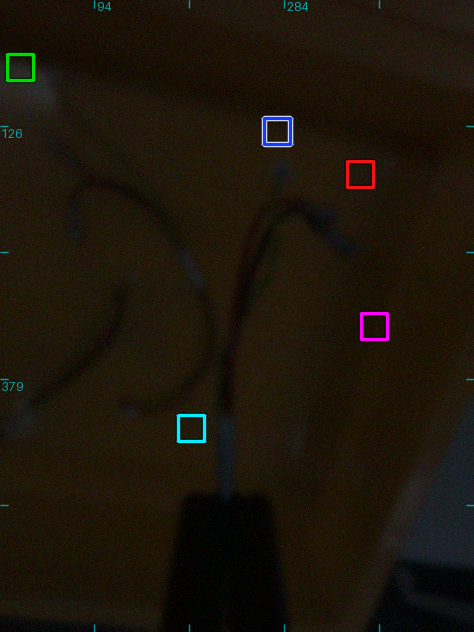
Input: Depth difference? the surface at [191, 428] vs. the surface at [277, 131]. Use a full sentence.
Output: The additional distance from the camera to the surface at [191, 428], beyond the surface at [277, 131], is 5.5 centimeters.
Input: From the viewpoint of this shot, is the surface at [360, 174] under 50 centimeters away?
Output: Yes.
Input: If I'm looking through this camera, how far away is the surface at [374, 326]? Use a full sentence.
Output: The surface at [374, 326] is at a depth of 23.5 centimeters.
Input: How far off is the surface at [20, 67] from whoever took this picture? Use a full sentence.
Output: From where the picture was taken, the surface at [20, 67] is about 18.0 centimeters away.
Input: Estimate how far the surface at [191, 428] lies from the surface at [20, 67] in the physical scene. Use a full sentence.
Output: Going straight from the surface at [20, 67] to the surface at [191, 428] covers 21.4 centimeters.
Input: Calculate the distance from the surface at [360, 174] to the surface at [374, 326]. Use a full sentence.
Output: From the surface at [360, 174] to the surface at [374, 326] it is 8.8 centimeters.
